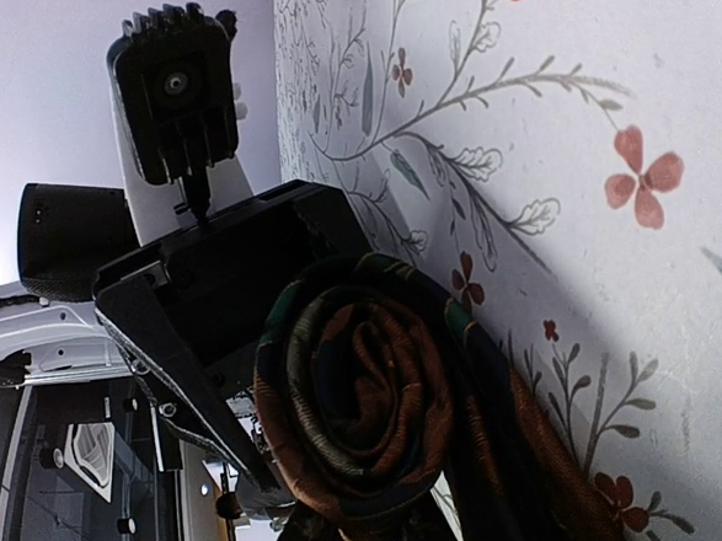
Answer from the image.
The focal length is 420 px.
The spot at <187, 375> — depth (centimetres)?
10.1

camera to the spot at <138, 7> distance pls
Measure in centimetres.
41.9

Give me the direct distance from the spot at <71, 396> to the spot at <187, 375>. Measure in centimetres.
99.1

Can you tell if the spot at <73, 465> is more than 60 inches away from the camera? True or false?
True.

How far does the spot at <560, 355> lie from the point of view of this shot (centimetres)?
6.5

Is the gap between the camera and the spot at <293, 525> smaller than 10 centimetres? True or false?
True.

